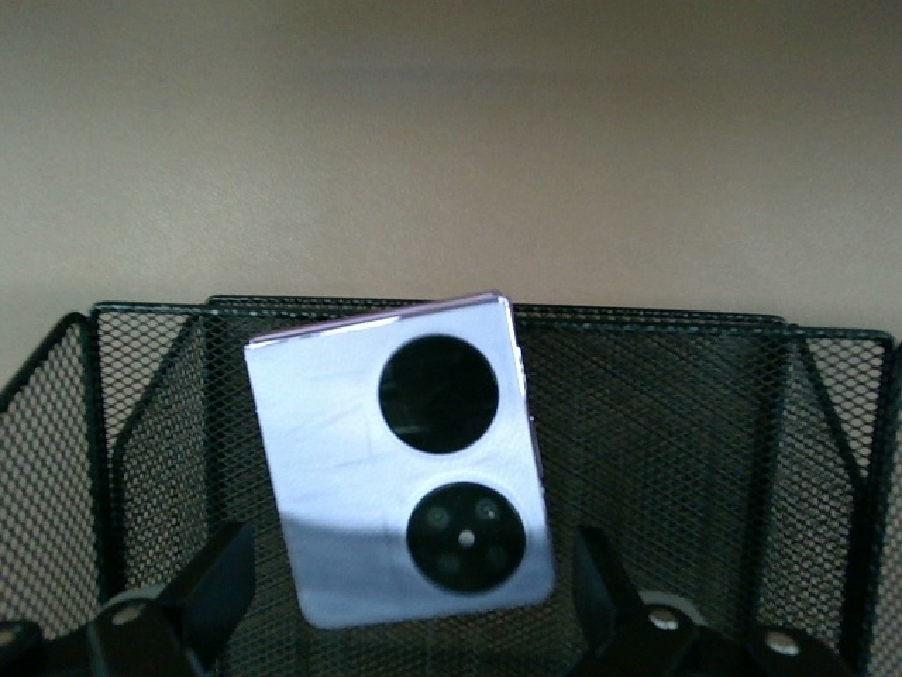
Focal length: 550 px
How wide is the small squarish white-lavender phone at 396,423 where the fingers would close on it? 2.8 in
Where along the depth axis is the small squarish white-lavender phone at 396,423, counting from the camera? 5.7 in
